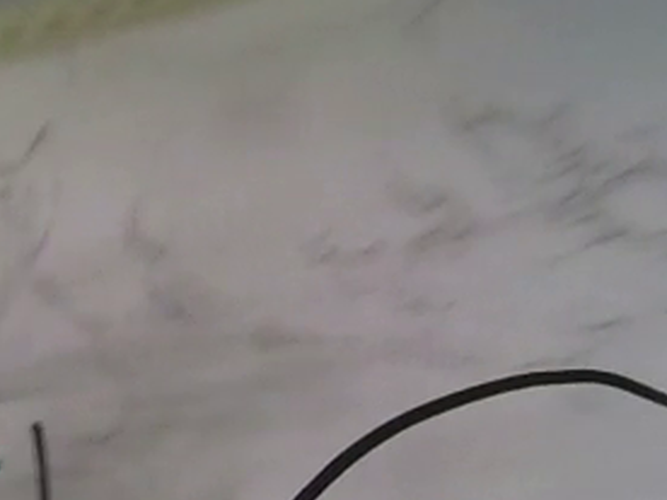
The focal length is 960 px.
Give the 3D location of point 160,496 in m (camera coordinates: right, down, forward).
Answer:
(-0.052, 0.074, 0.279)

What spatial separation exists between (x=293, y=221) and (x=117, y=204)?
57 millimetres

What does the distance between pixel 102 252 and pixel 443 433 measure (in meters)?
0.116

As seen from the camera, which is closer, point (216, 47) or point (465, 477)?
point (465, 477)

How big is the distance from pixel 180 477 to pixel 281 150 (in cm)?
10.1

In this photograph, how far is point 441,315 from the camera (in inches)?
10.56

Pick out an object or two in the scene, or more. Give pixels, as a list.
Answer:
- black wire (523, 382)

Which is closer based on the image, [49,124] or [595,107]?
[595,107]

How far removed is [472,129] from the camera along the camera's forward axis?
27.3cm

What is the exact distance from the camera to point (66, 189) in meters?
0.297

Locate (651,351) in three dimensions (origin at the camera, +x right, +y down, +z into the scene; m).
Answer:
(0.081, 0.027, 0.256)

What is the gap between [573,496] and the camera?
0.256 m

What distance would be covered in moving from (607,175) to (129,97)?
14.1 centimetres

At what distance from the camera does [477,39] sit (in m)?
0.275

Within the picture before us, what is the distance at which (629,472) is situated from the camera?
25.4 centimetres

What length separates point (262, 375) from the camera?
0.277 meters

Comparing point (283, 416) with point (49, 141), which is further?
point (49, 141)

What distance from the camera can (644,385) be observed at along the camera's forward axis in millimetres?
256
